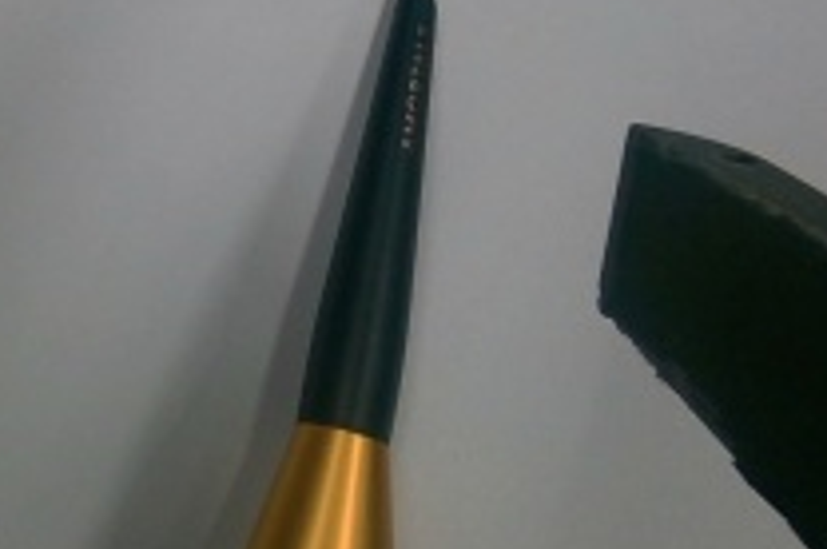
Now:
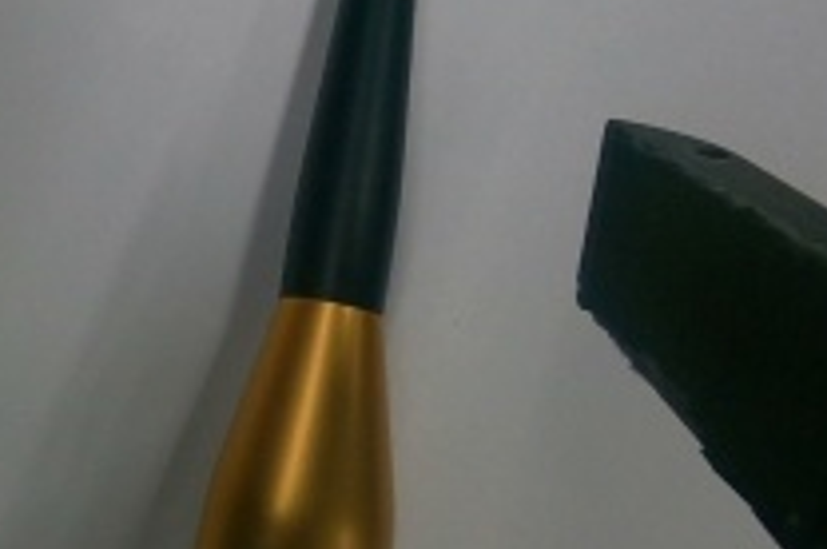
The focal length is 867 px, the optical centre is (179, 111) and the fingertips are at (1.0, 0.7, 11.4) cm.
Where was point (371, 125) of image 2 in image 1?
[382, 272]
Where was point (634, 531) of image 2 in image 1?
out of view
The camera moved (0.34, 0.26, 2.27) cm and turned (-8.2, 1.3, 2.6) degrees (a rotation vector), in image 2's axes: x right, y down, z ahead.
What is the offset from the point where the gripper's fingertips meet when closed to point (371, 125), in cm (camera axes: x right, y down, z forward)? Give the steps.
In image 1: (382, 272)
Lens distortion: small
Without the rotation = (382, 272) rotated by (8.2, -1.3, -2.6) degrees = (363, 137)
Parallax in y = 137 − 125 = 12 px
Pixels from centre = 137 − 111 = 26 px
Depth = (focal length × move down − pixels from centre × move ahead) ÷ parallax = (867 × 0.26 − 26 × 2.27) ÷ 12 = (225.42 − 59.02) ÷ 12 = 166.4 ÷ 12 = 13.9 cm
Right of the camera = (x − centre x) × depth ÷ focal length = (371 − 179) × 13.9 ÷ 867 = 3.1 cm
Down from the camera = (y − centre y) × depth ÷ focal length = (125 − 111) × 13.9 ÷ 867 = 0.2 cm
Offset = (right, down, depth) − fingertips = (3.1, 0.2, 13.9) − (1.0, 0.7, 11.4) = (2.1, -0.5, 2.5) cm
Between the fingers? no
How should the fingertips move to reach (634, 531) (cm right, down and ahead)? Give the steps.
In image 1: out of view, so can't triangulate
Depth by eye ≈ 14.1 cm
Right of the camera = (x − centre x) × depth ÷ focal length = (634 − 179) × 14.1 ÷ 867 = 7.4 cm
Down from the camera = (y − centre y) × depth ÷ focal length = (531 − 111) × 14.1 ÷ 867 = 6.8 cm
Offset = (right, down, depth) − fingertips = (7.4, 6.8, 14.1) − (1.0, 0.7, 11.4) = (6.4, 6.1, 2.7) cm
Between the fingers? no
